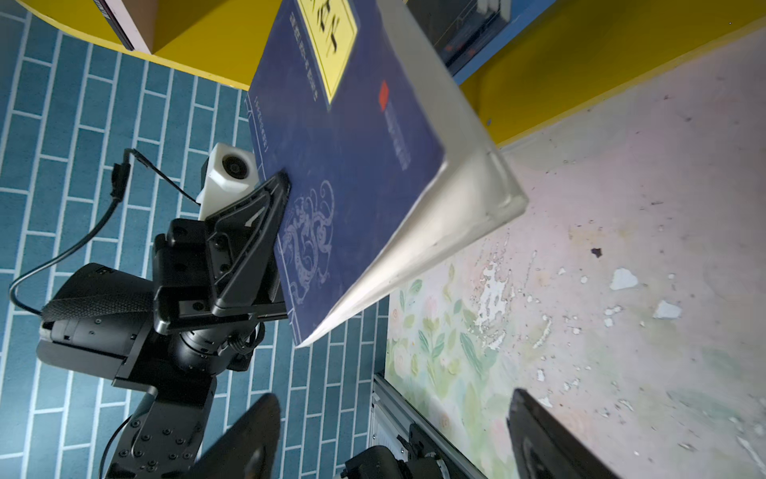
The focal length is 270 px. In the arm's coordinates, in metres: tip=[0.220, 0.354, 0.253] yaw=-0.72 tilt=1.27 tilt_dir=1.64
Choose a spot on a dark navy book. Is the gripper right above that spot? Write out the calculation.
Dark navy book: at (352, 166)
Where the gripper would land: (707, 369)
Gap right in the picture: about 0.008 m (measured in the arm's xy plane; from this camera angle, the point appears left of the landing spot)
Gap up in the picture: about 0.077 m
Picture right, in the arm's axes = (cos(yaw), sin(yaw)) = (cos(-0.72), sin(-0.72)) = (0.752, -0.659)
Picture up, in the arm's axes = (-sin(yaw), cos(yaw)) = (0.659, 0.752)
Move = gap right * picture right + gap up * picture up = 0.008 * (0.752, -0.659) + 0.077 * (0.659, 0.752) = (0.057, 0.053) m
New position = tip + move = (0.220, 0.354) + (0.057, 0.053) = (0.277, 0.407) m
Distance to move = sqrt(0.057^2 + 0.053^2) = 0.078 m
Lined up (within 0.02 m)? 0.078 >= 0.02, so no
